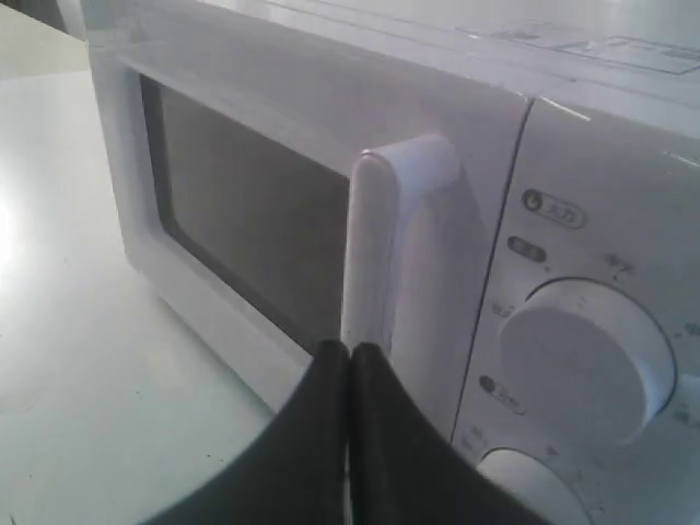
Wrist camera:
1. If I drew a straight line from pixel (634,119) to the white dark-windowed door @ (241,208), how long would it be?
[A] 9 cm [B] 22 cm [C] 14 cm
B
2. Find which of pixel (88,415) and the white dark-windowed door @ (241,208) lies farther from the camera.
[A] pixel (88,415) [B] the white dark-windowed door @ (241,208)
A
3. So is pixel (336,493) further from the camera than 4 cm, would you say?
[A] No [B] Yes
B
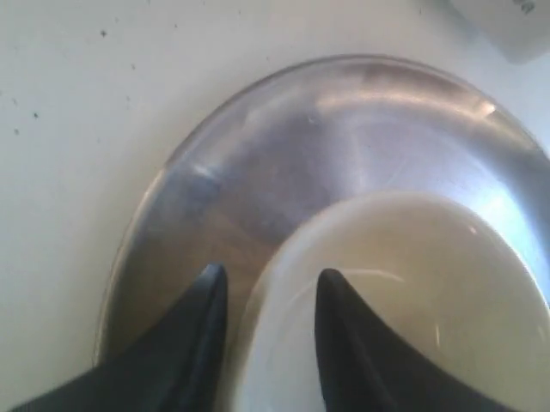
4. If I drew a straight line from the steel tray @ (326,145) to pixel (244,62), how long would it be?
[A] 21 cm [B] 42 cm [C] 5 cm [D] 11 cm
C
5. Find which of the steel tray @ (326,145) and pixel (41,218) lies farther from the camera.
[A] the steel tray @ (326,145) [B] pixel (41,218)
A
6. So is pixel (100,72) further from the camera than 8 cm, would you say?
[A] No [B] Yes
B
